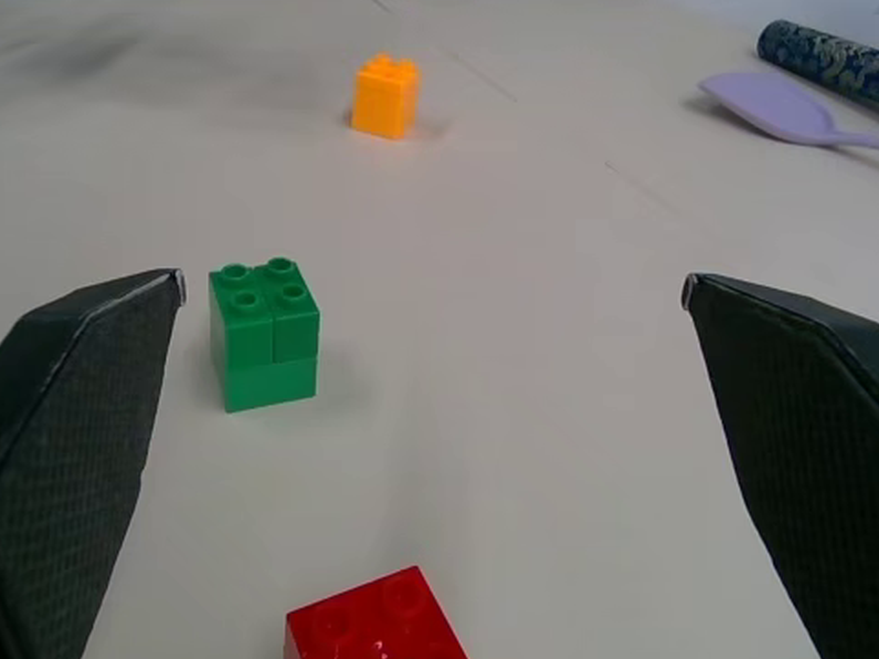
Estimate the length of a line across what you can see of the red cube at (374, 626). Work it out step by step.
Actual span ≈ 3.3 cm
Edges: (285, 626), (450, 626)
Apparent span = 450 − 285 = 165 px
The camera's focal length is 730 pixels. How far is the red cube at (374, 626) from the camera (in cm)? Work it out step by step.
Depth = focal length × actual span ÷ apparent span = 730 × 3.3 ÷ 165 = 14.6 cm
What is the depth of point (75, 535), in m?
0.067
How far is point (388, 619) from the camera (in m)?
0.144
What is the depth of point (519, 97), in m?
0.517
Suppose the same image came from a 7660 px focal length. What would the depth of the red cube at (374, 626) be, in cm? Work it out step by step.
Depth = focal length × actual span ÷ apparent span = 7660 × 3.3 ÷ 165 = 153.2 cm
